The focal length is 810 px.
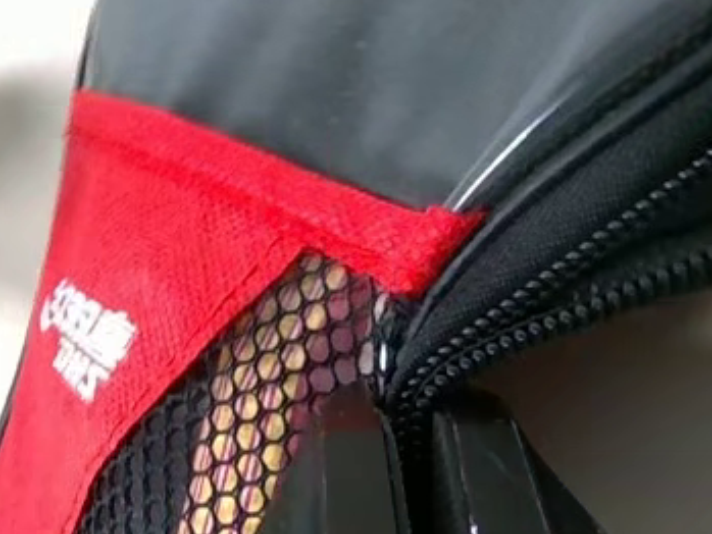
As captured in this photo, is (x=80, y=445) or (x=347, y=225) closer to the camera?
(x=347, y=225)

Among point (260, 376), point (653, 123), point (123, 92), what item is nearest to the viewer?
point (653, 123)

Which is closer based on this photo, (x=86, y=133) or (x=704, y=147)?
(x=704, y=147)

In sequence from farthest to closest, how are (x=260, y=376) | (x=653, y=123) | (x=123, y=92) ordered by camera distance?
(x=123, y=92) → (x=260, y=376) → (x=653, y=123)

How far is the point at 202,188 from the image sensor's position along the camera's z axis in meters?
0.121

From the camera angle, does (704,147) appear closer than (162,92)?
Yes

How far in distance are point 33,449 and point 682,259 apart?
0.120 m

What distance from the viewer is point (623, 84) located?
0.250 ft

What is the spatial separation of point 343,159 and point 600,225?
46 mm

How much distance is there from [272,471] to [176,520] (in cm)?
2.2

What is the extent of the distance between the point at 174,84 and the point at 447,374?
0.272 feet

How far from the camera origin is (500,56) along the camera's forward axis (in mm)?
105

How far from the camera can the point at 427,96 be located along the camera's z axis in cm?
11.1

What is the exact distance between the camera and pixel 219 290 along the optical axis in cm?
11.3

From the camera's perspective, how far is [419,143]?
109 mm

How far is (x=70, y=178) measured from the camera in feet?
0.514

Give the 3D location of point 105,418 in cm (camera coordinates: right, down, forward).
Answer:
(-4.2, 2.5, 13.0)

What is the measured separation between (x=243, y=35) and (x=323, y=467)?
3.28 inches

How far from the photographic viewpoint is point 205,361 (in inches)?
4.47

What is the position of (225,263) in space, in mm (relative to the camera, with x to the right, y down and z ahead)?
(-19, 0, 113)

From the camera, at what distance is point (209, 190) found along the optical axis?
0.395 ft

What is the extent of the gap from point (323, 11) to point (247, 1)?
0.060ft

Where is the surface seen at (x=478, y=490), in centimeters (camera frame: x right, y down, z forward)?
(1.1, 2.0, 6.9)
